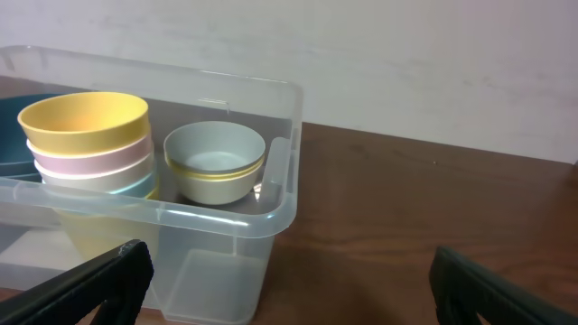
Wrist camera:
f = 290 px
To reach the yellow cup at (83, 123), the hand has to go left.
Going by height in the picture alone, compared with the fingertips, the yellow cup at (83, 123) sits higher.
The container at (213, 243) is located 99 millimeters from the end effector's fingertips.
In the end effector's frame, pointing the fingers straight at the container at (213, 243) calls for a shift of 45 millimeters left and 50 millimeters down.
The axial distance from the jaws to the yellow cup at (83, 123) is 145 millimeters.
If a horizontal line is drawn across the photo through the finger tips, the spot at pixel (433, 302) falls below it.
